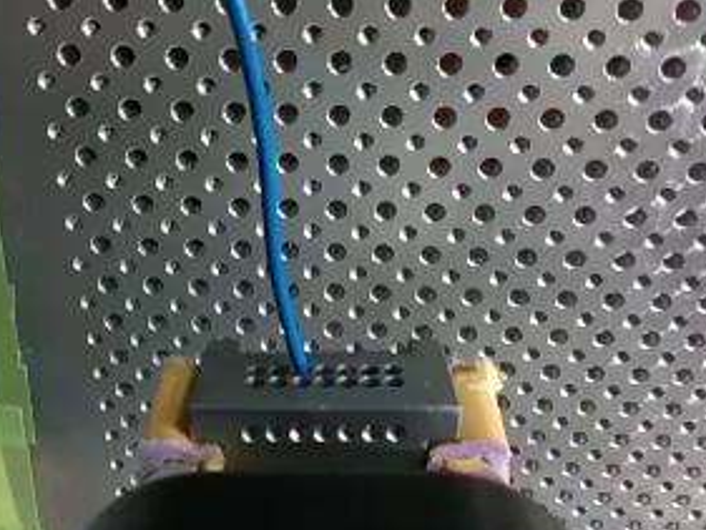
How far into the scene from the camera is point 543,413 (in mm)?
375

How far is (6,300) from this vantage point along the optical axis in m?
0.341

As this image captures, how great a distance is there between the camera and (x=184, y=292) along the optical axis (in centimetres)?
33.9

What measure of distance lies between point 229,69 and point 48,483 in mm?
251

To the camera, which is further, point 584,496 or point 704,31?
point 584,496

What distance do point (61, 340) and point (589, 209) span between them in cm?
24.6

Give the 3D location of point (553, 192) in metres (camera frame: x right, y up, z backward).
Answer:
(0.083, 0.030, -0.317)

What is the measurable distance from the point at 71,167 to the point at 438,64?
0.153 meters

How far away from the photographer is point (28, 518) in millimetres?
414

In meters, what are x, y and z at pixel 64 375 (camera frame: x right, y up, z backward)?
(-0.141, -0.054, -0.363)

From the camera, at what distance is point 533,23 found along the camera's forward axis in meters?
0.282

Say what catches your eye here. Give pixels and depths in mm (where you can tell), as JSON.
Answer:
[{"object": "black connector", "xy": [322, 423]}, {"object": "blue cable", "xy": [267, 167]}, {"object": "worktop", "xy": [596, 207], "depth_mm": 320}]

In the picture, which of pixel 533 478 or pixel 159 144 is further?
pixel 533 478

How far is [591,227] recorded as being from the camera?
0.325 m

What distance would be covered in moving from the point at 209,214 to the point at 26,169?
77mm

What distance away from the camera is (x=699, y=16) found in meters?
0.281

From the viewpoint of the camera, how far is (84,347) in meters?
0.355
